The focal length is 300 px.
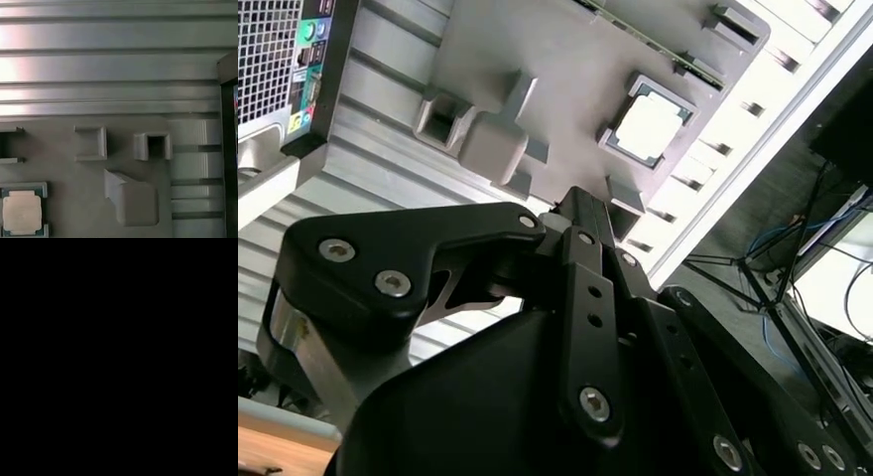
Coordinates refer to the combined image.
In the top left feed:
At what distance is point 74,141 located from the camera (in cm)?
35.0

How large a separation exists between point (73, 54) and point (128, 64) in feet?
0.223

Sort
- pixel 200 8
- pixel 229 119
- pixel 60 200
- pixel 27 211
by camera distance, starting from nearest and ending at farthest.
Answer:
pixel 27 211
pixel 60 200
pixel 229 119
pixel 200 8

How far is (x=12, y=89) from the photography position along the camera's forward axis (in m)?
0.349

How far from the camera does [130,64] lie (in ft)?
1.227

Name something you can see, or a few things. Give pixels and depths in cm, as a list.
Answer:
- cpu [21, 211]: 31.7 cm

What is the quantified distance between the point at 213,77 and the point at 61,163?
0.689 feet

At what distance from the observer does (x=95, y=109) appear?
36.2cm

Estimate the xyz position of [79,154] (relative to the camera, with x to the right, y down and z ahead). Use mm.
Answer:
(-46, 41, 349)

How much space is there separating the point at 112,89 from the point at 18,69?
0.379 feet

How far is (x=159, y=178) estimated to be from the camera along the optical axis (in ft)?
1.191

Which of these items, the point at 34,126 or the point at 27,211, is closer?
the point at 27,211

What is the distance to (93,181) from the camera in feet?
1.145

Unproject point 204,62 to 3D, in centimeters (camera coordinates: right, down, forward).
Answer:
(10.2, -6.7, 38.8)

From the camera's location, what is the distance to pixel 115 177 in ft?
0.930

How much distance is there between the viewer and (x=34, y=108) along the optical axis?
13.82 inches

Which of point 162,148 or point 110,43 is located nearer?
point 162,148

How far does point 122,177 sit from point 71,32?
19.0 centimetres
